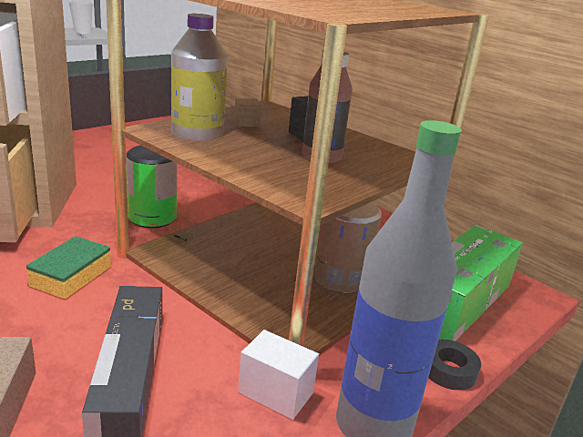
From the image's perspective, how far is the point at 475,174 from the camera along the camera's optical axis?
98.5 centimetres

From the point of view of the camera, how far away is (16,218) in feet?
2.49

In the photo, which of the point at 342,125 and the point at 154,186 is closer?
the point at 342,125

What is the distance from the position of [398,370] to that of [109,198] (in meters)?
0.62

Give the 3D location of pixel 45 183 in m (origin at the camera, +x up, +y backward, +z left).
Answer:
(0.050, -0.802, 0.347)

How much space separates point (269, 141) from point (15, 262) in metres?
0.37

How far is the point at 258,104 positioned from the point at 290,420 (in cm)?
40.2

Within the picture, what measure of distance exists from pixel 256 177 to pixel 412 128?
1.741ft

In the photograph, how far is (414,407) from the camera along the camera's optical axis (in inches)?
20.22

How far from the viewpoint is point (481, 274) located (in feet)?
2.27

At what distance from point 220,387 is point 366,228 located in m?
0.26

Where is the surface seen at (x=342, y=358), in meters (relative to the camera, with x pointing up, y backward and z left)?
(-0.157, -0.640, -0.057)

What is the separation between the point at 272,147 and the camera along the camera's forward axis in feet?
2.28

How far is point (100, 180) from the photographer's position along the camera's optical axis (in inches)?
39.17

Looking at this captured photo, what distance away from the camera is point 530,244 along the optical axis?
946mm

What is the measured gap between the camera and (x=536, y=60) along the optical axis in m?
0.87

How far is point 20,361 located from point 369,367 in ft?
1.04

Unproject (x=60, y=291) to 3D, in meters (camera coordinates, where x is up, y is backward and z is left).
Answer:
(-0.087, -0.679, 0.276)

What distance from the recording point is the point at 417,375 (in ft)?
1.61
